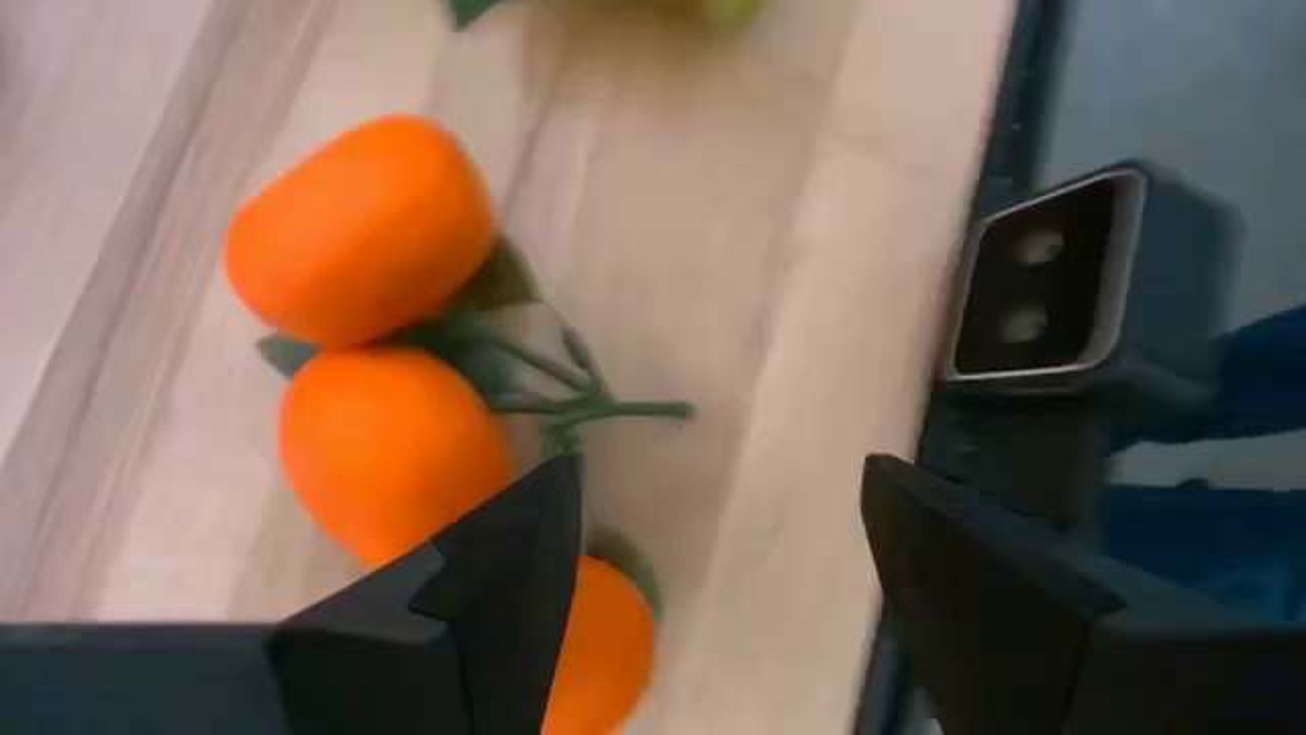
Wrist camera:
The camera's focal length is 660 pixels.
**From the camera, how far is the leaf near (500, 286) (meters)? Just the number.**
0.147

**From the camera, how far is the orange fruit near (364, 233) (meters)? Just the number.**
0.096

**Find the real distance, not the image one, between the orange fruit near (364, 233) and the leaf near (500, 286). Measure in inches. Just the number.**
2.0

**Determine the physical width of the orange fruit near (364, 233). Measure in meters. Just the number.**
0.041

